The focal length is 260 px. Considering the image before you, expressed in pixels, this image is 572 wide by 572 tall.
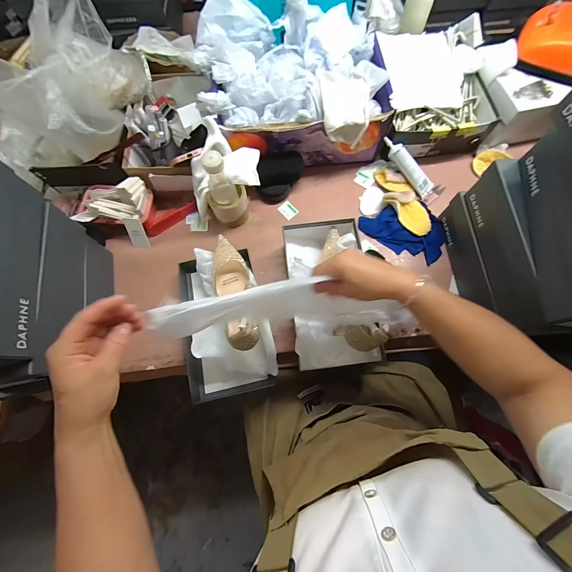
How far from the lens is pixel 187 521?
3.401 feet

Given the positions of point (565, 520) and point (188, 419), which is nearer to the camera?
point (565, 520)

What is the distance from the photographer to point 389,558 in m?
0.200

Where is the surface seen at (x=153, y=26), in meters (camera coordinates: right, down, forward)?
(-0.367, -0.718, 0.722)

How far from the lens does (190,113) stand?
641 mm

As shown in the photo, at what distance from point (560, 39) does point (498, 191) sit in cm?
45.4

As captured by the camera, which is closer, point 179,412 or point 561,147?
point 561,147

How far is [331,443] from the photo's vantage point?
370 millimetres

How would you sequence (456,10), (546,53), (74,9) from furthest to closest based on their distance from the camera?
(456,10) → (546,53) → (74,9)

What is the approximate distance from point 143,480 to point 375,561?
3.964 ft

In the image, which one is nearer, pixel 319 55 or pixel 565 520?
pixel 565 520

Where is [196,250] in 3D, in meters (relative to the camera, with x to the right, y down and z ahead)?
(-0.193, -0.077, 0.561)

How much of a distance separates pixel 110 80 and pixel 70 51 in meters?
0.071

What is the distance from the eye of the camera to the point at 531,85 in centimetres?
60.4

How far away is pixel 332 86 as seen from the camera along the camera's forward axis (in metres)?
0.549

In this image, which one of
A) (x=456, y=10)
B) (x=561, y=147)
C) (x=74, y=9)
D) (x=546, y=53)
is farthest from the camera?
(x=456, y=10)

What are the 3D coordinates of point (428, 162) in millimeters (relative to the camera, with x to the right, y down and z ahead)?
(394, -340, 718)

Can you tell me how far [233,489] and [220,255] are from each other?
107.7 cm

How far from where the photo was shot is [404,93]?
71.0 cm

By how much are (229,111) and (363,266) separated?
47.9cm

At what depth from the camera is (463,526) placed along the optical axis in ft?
0.650

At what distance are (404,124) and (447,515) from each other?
0.752 m

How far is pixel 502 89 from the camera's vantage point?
608mm
